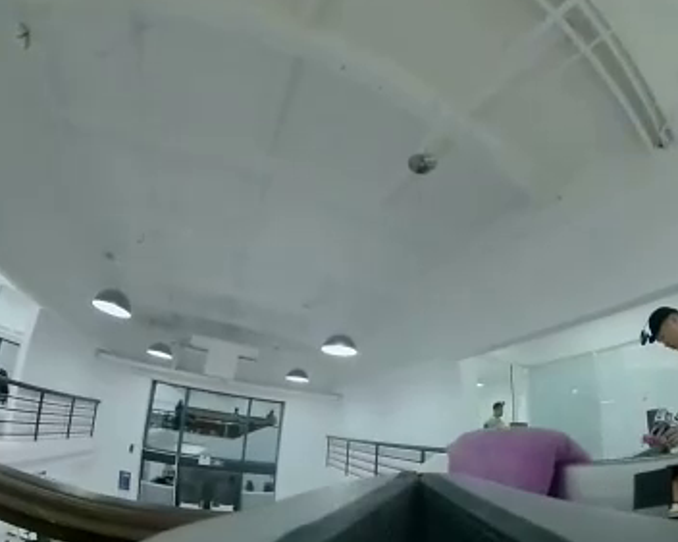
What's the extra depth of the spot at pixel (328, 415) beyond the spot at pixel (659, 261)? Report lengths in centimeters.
The gap is 609 centimeters.
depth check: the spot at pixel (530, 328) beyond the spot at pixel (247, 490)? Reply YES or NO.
NO
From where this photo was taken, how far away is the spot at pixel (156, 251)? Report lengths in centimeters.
Estimated at 465 centimeters.
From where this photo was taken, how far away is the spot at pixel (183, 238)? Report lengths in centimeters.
Roughly 434 centimeters from the viewpoint.
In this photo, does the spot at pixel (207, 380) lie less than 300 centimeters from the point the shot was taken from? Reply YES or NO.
NO
